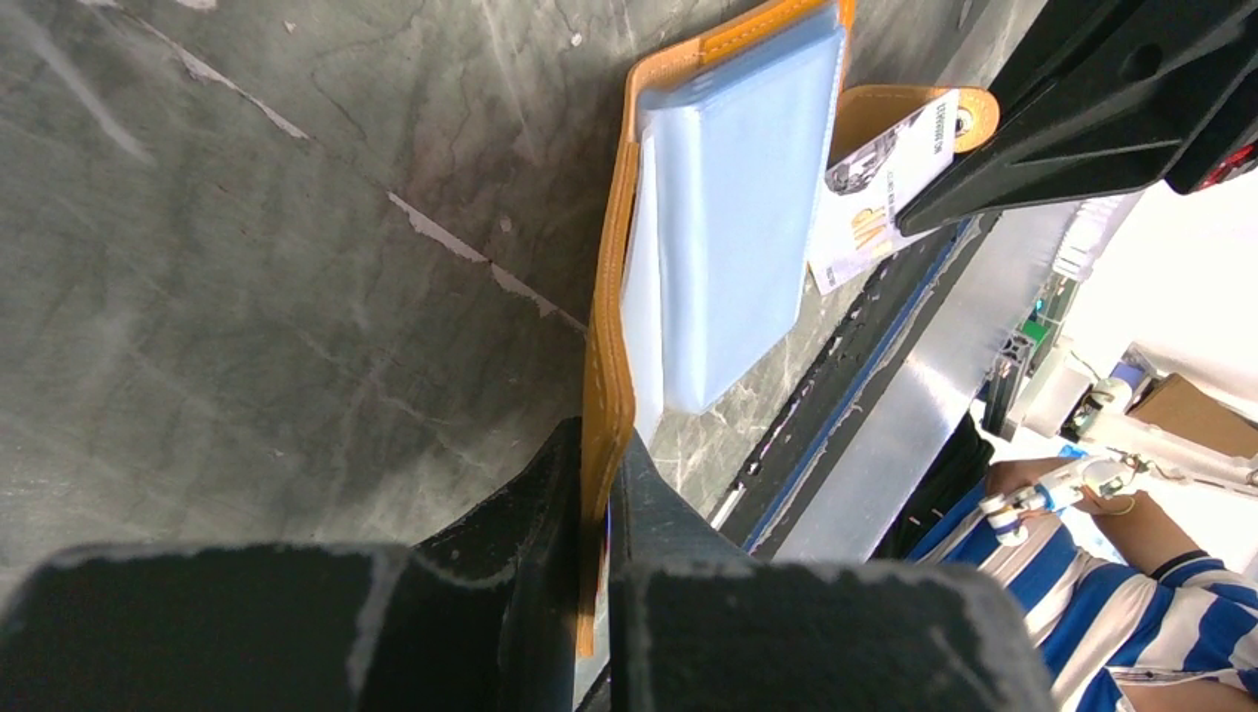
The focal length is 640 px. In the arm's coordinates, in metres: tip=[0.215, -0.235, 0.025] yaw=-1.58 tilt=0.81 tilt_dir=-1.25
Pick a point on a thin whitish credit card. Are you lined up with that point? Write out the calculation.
Thin whitish credit card: pixel (884, 174)
Where the gripper would land if lowered vertically: (546, 394)
Error right in the picture ≈ 0.122 m
Error up in the picture ≈ 0.030 m
Picture right, in the arm's axes = (cos(yaw), sin(yaw)) = (cos(-1.58), sin(-1.58)) = (-0.009, -1.000)
Picture up, in the arm's axes = (-sin(yaw), cos(yaw)) = (1.000, -0.009)
Move = error right * picture right + error up * picture up = 0.122 * (-0.009, -1.000) + 0.030 * (1.000, -0.009) = (0.029, -0.122) m
Goal = tip + move = (0.215, -0.235) + (0.029, -0.122) = (0.244, -0.357) m
Distance to move = sqrt(0.029^2 + (-0.122)^2) = 0.125 m
Lined up (within 0.02 m)? 0.125 >= 0.02, so no
